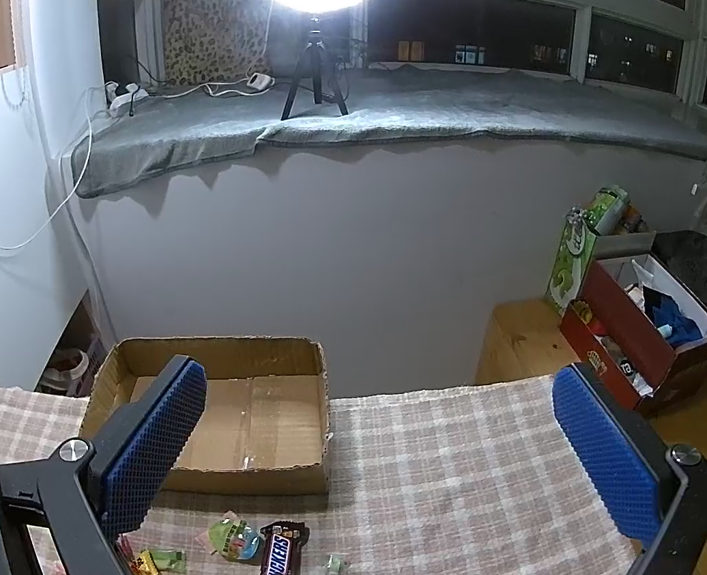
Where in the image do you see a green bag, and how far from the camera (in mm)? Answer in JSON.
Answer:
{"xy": [579, 248], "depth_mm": 828}

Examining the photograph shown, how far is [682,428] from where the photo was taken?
62.7 centimetres

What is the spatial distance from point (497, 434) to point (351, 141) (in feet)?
1.760

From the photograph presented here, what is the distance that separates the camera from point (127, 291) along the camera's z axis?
86.6 centimetres

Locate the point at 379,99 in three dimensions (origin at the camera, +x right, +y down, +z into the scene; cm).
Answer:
(5.4, -41.4, 86.2)

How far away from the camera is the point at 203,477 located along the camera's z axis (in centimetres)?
34.2

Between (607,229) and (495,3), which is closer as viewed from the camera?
(607,229)

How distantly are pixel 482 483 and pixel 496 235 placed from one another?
1.989ft

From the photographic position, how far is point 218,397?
473 mm

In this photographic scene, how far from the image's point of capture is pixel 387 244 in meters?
0.856

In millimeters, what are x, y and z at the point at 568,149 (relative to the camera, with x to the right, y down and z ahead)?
(447, -279, 756)

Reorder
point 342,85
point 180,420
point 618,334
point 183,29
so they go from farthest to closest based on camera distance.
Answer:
point 183,29 → point 342,85 → point 618,334 → point 180,420

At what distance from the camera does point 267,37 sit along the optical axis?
1141 millimetres

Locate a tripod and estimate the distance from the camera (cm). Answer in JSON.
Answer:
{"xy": [316, 52], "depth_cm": 71.6}

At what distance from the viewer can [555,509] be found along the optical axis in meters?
0.346

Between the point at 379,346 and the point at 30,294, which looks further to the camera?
the point at 379,346

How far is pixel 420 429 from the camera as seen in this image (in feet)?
1.459

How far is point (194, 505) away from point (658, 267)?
0.966 meters

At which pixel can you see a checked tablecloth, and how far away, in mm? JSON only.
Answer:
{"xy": [442, 480], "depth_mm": 392}

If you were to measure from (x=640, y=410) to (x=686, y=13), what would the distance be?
5.957 feet
